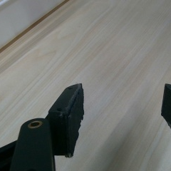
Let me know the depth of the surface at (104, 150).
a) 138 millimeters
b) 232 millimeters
a
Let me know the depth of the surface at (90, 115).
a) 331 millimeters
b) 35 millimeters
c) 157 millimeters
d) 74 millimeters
c
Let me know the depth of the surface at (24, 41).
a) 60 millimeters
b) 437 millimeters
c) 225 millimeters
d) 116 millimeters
c
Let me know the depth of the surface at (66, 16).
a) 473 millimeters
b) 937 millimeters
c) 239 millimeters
c
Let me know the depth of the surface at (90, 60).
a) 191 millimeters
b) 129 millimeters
a
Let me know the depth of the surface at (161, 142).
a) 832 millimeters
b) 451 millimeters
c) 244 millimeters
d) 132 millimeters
d
